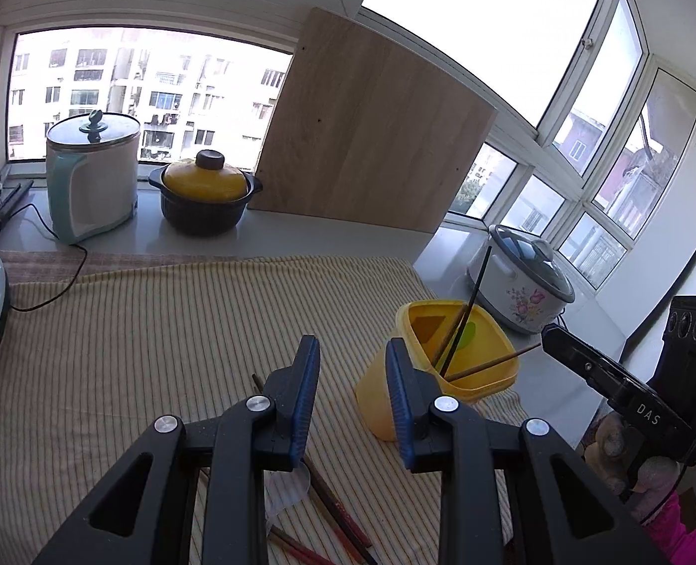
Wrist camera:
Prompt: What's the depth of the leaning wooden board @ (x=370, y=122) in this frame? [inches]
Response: 22.3 in

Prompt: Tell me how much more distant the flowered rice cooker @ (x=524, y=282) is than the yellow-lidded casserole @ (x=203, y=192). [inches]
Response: 5.8 in

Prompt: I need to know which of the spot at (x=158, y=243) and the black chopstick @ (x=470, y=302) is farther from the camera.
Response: the spot at (x=158, y=243)

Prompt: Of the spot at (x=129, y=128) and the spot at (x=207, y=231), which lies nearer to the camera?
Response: the spot at (x=129, y=128)

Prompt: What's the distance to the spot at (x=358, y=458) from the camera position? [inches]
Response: 11.7 in

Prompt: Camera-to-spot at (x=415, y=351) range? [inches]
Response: 10.0 in

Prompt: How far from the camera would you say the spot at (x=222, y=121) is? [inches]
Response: 21.0 in

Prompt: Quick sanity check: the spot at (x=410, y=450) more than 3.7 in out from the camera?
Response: no

